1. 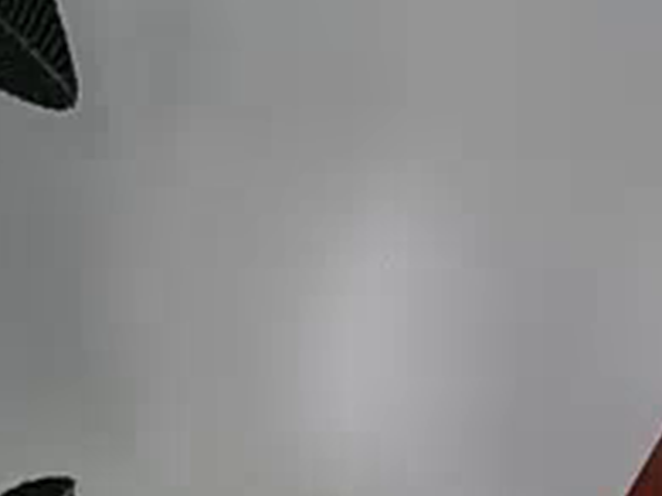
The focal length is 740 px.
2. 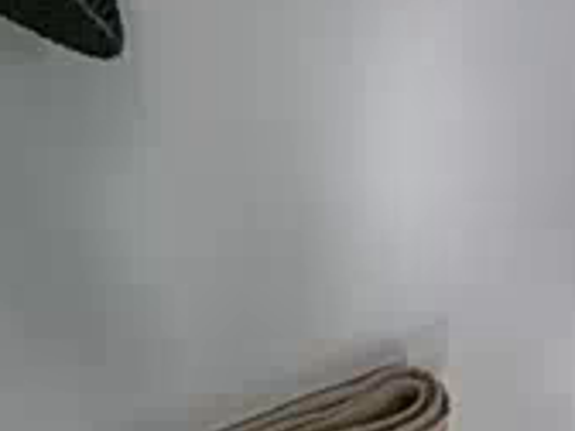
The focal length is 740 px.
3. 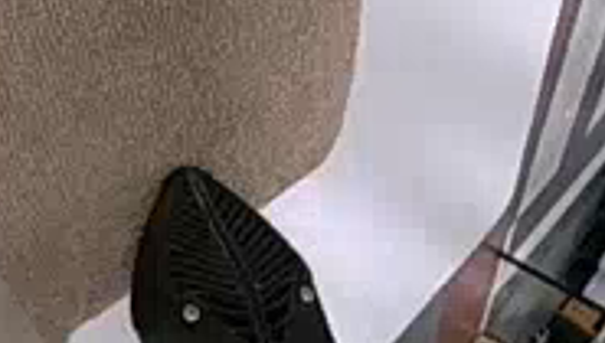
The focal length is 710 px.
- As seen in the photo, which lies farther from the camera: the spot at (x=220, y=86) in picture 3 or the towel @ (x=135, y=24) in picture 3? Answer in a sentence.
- Between the spot at (x=220, y=86) in picture 3 and the towel @ (x=135, y=24) in picture 3, the object deeper in the scene is the spot at (x=220, y=86) in picture 3.
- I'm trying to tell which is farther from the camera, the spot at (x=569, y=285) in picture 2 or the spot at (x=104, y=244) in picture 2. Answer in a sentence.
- Between the spot at (x=569, y=285) in picture 2 and the spot at (x=104, y=244) in picture 2, the more distant from the lens is the spot at (x=569, y=285) in picture 2.
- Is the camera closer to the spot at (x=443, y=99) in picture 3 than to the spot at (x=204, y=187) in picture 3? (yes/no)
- no
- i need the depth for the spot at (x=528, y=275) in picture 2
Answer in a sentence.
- The range from the camera to the spot at (x=528, y=275) in picture 2 is 380mm.
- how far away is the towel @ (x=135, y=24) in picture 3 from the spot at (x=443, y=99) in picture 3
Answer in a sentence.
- The actual distance between the spot at (x=443, y=99) in picture 3 and the towel @ (x=135, y=24) in picture 3 is close to 355mm.
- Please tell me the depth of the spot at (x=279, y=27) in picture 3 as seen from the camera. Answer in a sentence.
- Seen from the camera, the spot at (x=279, y=27) in picture 3 lies at a depth of 237mm.
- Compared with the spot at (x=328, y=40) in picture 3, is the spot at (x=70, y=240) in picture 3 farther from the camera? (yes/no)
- no
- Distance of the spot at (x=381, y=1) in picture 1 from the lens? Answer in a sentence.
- The camera is separated from the spot at (x=381, y=1) in picture 1 by 251mm.
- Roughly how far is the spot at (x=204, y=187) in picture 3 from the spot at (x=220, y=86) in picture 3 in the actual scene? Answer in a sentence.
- The actual distance between the spot at (x=204, y=187) in picture 3 and the spot at (x=220, y=86) in picture 3 is close to 34mm.
